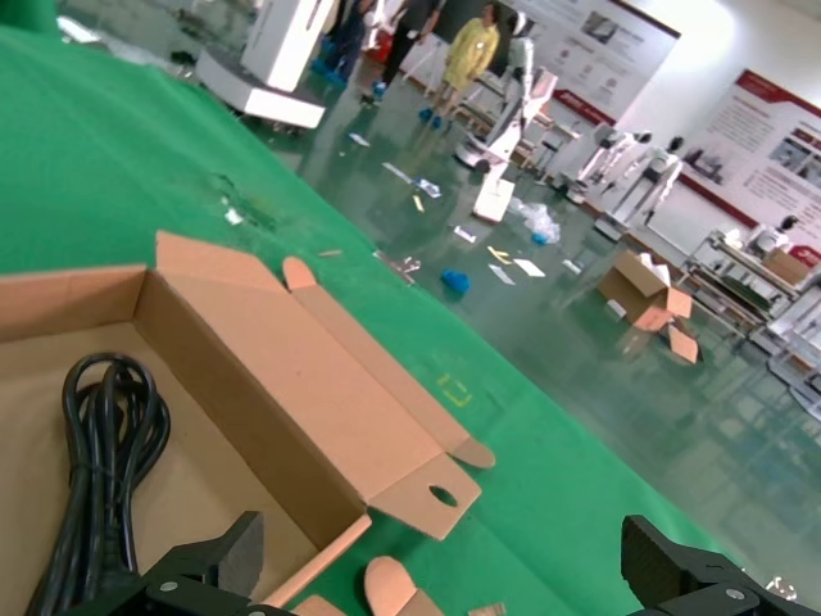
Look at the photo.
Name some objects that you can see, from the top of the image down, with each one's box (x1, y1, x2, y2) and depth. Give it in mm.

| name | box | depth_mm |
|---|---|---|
| white information board | [512, 0, 680, 124] | 6821 |
| white information board | [682, 71, 821, 250] | 6151 |
| clear plastic bag | [509, 198, 561, 244] | 5019 |
| open cardboard box | [0, 234, 480, 613] | 330 |
| open cardboard box | [598, 250, 698, 362] | 3892 |
| coiled black cable | [27, 353, 171, 616] | 299 |

